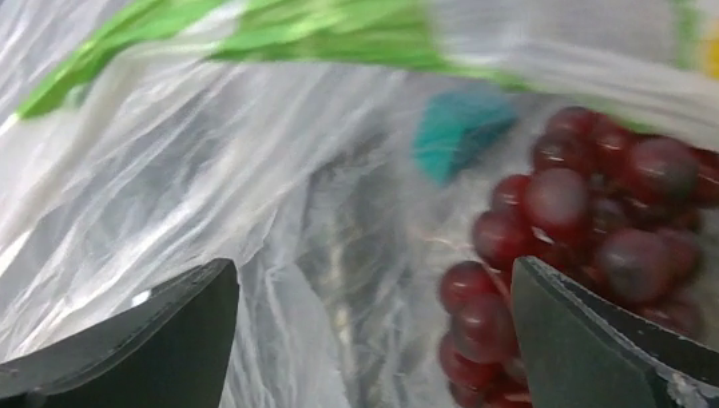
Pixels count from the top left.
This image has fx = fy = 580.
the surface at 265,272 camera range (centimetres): 29
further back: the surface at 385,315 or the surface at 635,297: surface at 385,315
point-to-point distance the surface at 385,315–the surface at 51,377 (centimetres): 20
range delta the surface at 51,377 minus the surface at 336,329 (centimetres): -19
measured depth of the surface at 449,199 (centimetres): 27
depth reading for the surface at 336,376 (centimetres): 26
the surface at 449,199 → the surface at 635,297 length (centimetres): 13
